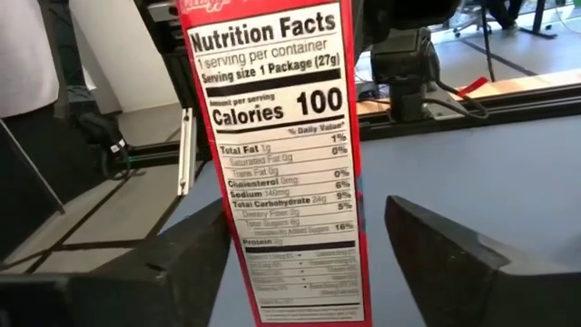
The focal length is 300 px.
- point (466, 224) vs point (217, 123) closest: Point (217, 123)
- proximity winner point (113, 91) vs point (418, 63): Point (418, 63)
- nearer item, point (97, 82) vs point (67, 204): Point (67, 204)
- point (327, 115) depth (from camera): 7.5 centimetres
